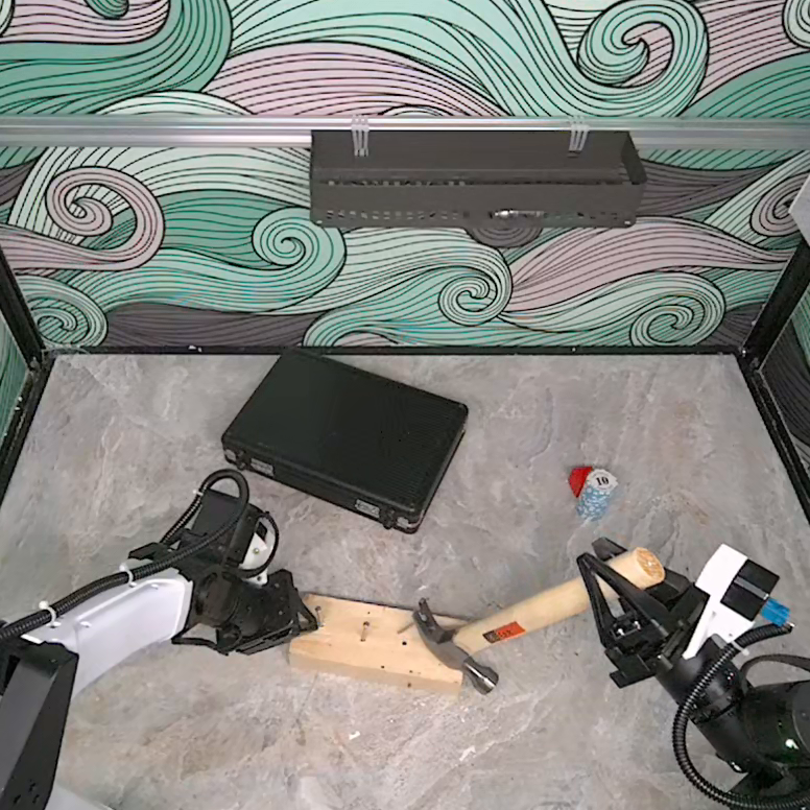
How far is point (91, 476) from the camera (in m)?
1.081
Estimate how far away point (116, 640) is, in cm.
55.6
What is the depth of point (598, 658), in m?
0.904
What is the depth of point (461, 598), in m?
0.963
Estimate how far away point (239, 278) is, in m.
1.176
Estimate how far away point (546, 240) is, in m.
1.130
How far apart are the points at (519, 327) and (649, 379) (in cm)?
22.1
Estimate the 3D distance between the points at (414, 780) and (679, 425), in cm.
64.9
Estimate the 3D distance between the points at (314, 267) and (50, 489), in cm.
50.3
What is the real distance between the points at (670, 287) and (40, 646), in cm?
104.8
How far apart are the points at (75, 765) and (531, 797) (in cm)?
49.6
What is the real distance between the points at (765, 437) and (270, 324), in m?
0.776
